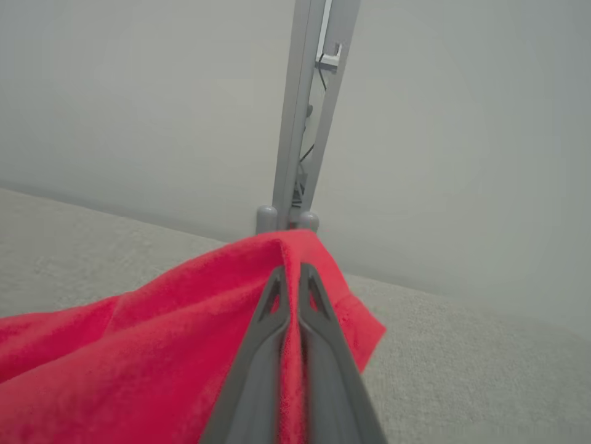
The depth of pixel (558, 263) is 47.6 cm.
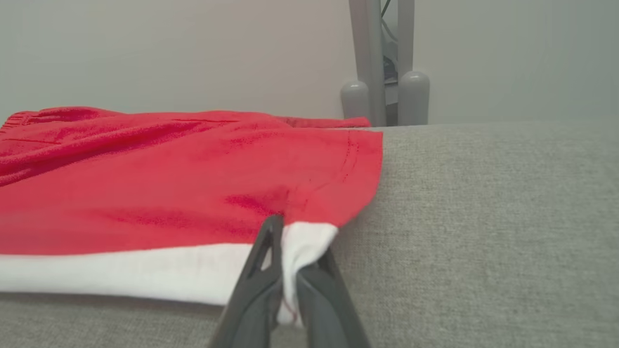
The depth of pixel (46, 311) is 14.6 cm.
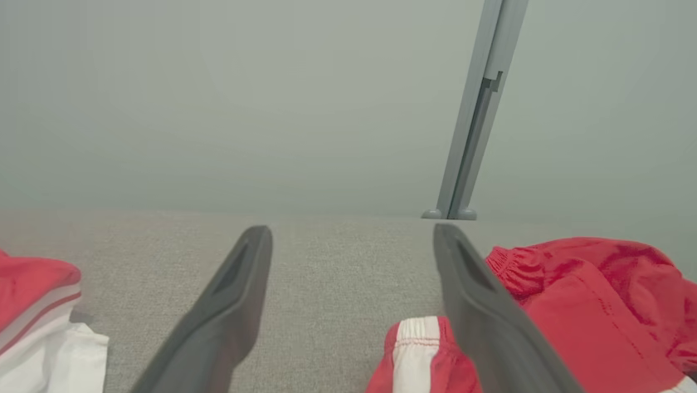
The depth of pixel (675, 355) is 24.7 cm.
